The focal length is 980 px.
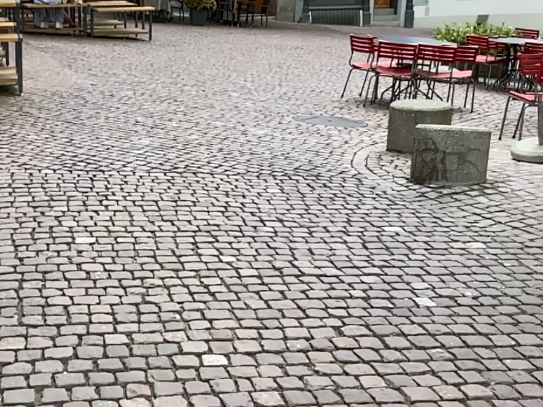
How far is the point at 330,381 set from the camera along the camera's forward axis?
353 cm

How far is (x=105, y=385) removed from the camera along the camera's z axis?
336cm

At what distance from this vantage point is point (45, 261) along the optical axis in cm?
462

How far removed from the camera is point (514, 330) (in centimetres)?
417

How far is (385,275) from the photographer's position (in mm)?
4787

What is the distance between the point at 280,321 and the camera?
4.09 metres
